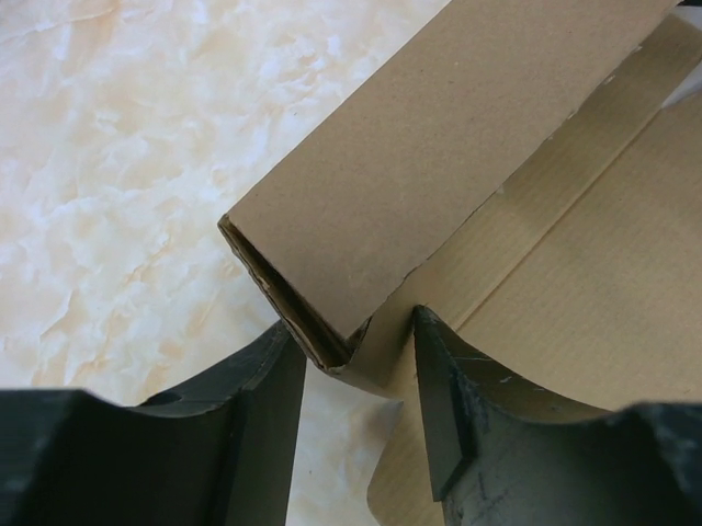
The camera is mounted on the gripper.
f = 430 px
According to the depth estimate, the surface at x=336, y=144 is 4.5 in from the camera.
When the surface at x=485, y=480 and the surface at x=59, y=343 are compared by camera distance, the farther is the surface at x=59, y=343.
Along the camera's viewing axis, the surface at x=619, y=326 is 6.9 in out.
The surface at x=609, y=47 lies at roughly 4.3 in from the camera.
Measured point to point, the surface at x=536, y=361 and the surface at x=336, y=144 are 4.9 in apart.
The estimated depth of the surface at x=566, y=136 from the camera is 7.8 in.
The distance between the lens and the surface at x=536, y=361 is 6.9 in.
